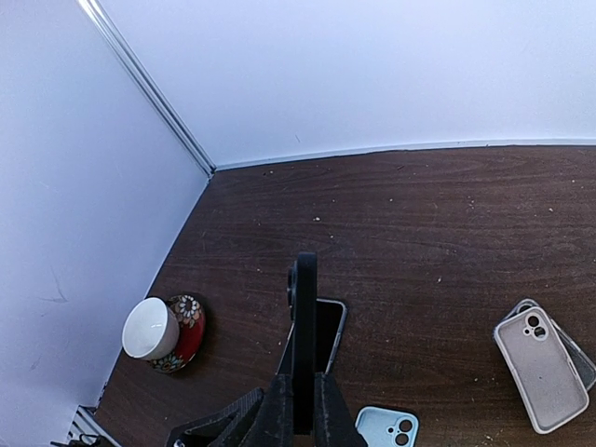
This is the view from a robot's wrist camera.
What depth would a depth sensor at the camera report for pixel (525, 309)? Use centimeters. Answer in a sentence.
Pixel (525, 309) lies at roughly 32.8 cm from the camera.
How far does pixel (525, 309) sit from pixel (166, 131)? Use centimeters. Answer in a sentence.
Pixel (166, 131) and pixel (525, 309) are 86.4 cm apart.
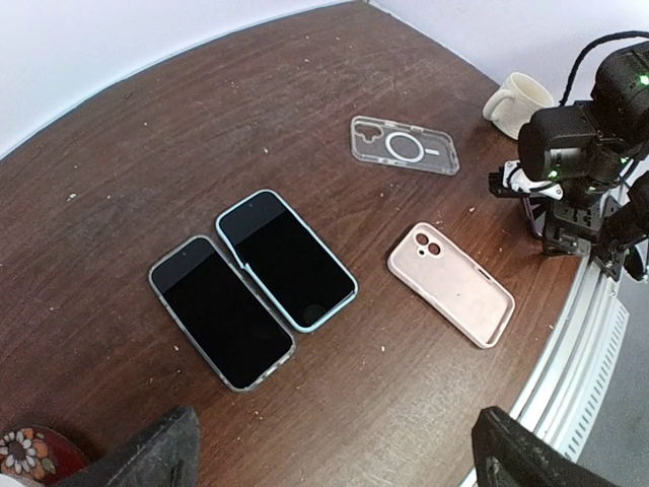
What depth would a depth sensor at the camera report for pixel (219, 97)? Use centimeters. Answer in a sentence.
Pixel (219, 97) lies at roughly 43.4 cm from the camera.
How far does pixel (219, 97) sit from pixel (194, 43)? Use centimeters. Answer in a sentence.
Pixel (194, 43) and pixel (219, 97) are 18.4 cm apart.
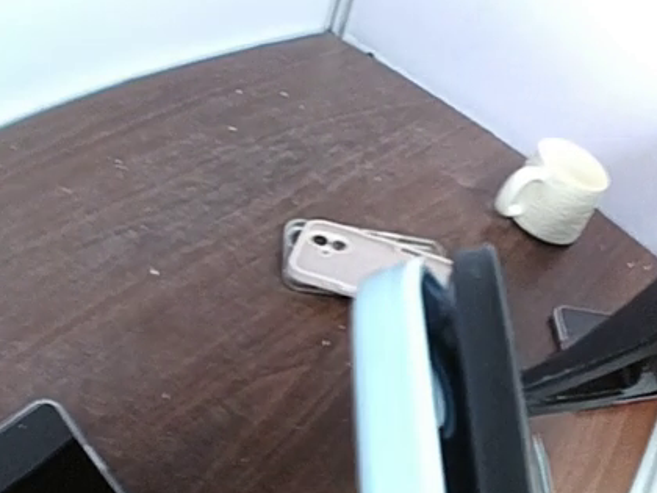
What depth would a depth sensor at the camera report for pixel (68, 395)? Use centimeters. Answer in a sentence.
Pixel (68, 395) lies at roughly 32.7 cm from the camera.
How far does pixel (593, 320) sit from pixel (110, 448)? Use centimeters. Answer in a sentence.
Pixel (110, 448) and pixel (593, 320) are 45.1 cm apart.
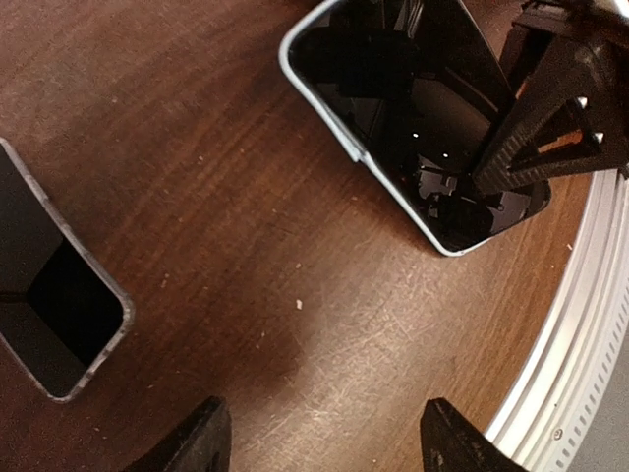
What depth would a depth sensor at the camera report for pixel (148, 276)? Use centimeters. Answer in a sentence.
Pixel (148, 276) lies at roughly 15.0 cm from the camera.
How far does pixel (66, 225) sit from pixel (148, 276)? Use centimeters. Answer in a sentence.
Pixel (148, 276) and pixel (66, 225) are 5.4 cm apart.
